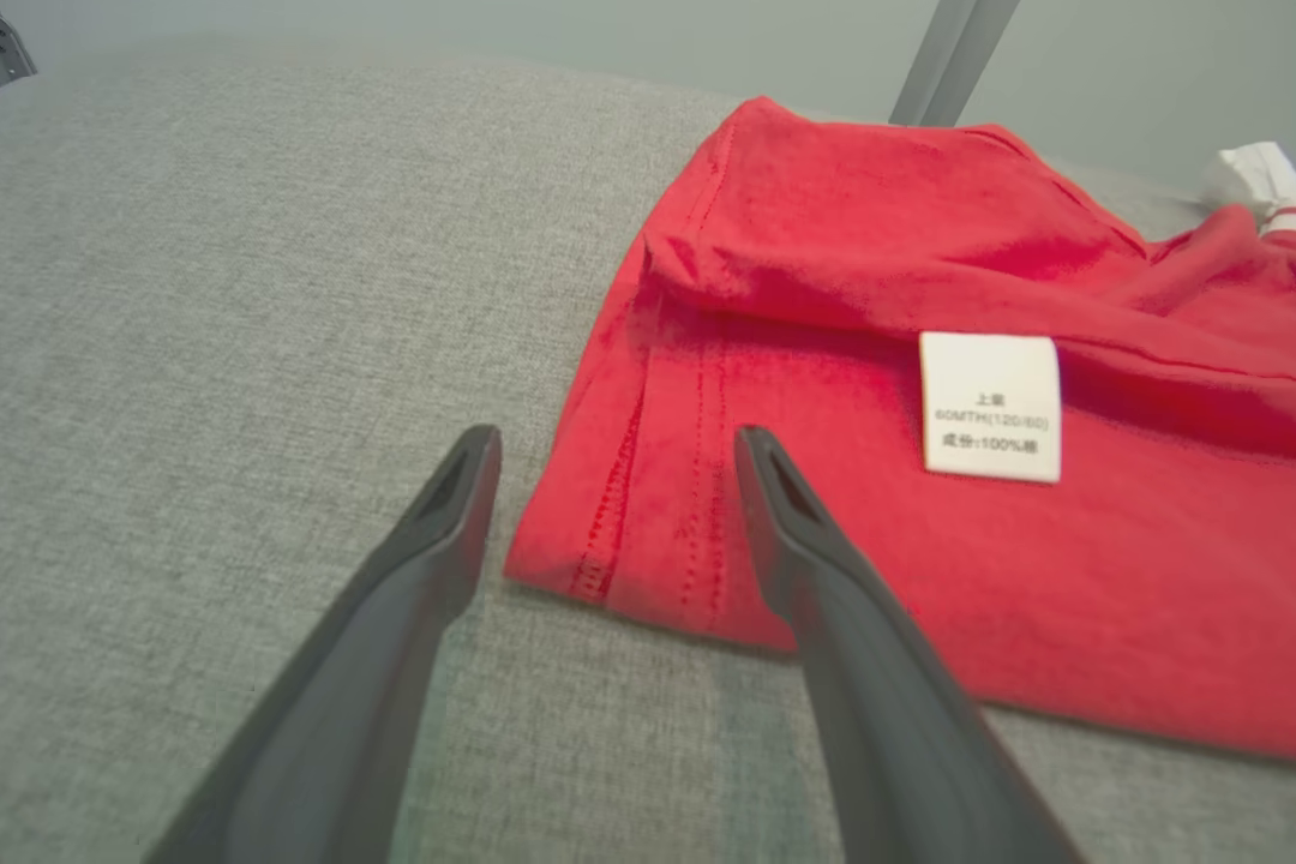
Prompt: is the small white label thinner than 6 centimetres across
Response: Yes

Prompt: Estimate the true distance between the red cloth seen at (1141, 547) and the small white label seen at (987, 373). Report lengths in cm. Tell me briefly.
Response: Best guess: 4 centimetres.

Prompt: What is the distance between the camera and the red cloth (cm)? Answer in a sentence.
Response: It's about 11 centimetres away.

